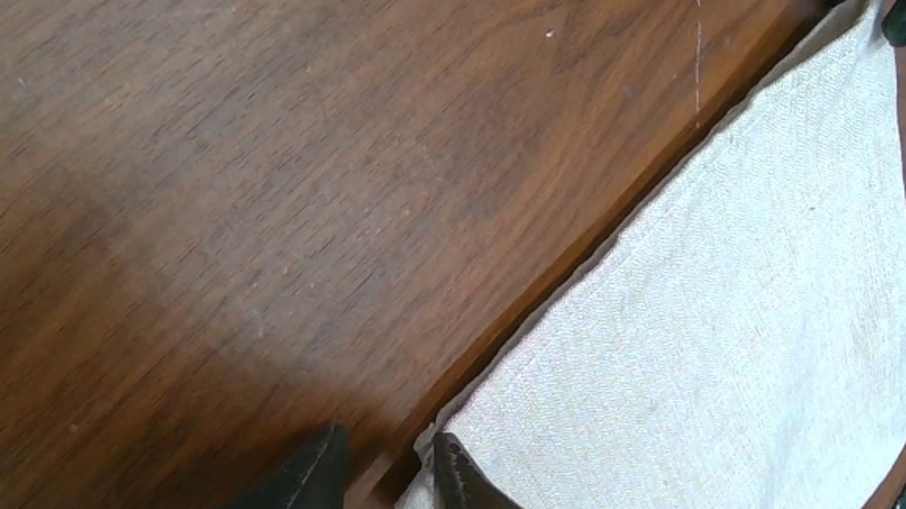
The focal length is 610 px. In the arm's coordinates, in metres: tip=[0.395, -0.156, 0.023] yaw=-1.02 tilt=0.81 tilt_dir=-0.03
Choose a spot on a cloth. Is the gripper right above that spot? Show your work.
Cloth: at (700, 408)
Spot straight below the gripper: (368, 431)
Gap right in the picture ≈ 0.141 m
Gap up in the picture ≈ -0.016 m (measured in the arm's xy plane; from this camera angle, the point appears above the landing spot)
Picture right, in the arm's axes = (cos(yaw), sin(yaw)) = (cos(-1.02), sin(-1.02)) = (0.523, -0.852)
Picture up, in the arm's axes = (-sin(yaw), cos(yaw)) = (0.852, 0.523)
Move = gap right * picture right + gap up * picture up = 0.141 * (0.523, -0.852) + (-0.016) * (0.852, 0.523) = (0.060, -0.129) m
New position = tip + move = (0.395, -0.156) + (0.060, -0.129) = (0.455, -0.285) m
Length of the move = sqrt(0.060^2 + (-0.129)^2) = 0.142 m
Lined up (within 0.02 m)? 0.142 >= 0.02, so no
